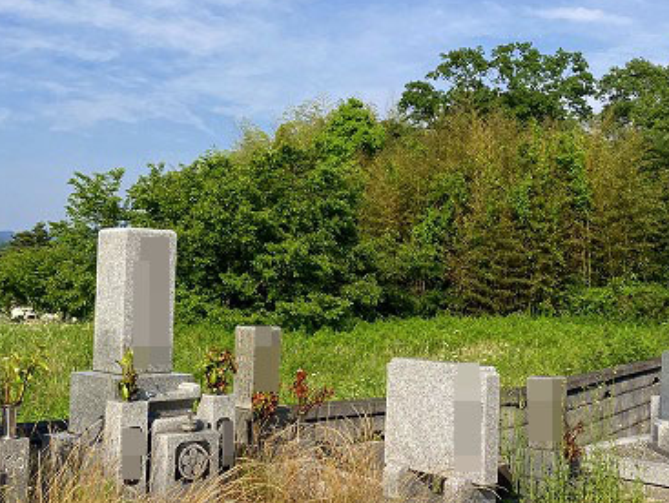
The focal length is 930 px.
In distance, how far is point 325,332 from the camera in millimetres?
16370

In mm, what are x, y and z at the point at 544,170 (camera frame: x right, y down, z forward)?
(4778, -1849, 21103)

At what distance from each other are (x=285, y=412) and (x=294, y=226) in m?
9.76

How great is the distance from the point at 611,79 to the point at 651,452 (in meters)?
36.4

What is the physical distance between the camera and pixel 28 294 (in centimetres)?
2226

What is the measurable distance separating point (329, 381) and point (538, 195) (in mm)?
11665

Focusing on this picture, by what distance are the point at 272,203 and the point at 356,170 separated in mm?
6039

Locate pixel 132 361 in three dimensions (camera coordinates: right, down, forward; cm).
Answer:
(-143, 78, 668)

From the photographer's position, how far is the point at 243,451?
690cm

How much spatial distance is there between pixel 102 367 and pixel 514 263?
15241 millimetres

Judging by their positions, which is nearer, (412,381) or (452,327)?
(412,381)

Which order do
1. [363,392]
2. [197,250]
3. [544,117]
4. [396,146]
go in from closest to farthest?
1. [363,392]
2. [197,250]
3. [396,146]
4. [544,117]

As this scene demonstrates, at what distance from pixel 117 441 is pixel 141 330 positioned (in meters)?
1.11

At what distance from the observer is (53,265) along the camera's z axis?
65.4ft

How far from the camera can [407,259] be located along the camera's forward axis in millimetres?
20506

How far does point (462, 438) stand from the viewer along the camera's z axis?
630 centimetres

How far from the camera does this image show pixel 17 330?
14.4 metres

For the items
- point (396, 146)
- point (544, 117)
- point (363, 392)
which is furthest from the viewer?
point (544, 117)

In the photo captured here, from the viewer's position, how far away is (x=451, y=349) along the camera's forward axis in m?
14.0

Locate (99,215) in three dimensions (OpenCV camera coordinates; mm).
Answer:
(-4741, -721, 19061)

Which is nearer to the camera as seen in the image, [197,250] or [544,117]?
[197,250]

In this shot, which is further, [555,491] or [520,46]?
[520,46]

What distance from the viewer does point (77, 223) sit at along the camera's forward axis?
1906 centimetres
